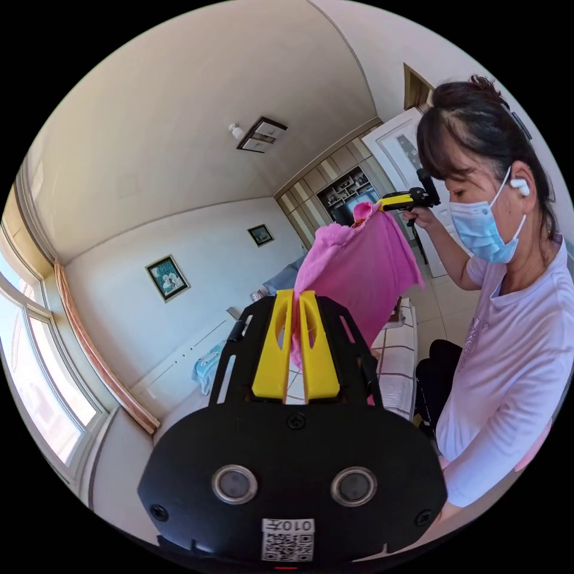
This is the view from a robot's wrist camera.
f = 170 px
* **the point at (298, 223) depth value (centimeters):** 451
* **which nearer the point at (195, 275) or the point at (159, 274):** point at (159, 274)
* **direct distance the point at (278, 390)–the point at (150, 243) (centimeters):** 299
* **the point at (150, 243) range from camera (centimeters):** 200
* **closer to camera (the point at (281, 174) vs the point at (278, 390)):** point at (278, 390)
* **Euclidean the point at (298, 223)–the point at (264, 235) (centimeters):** 133
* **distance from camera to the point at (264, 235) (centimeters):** 370
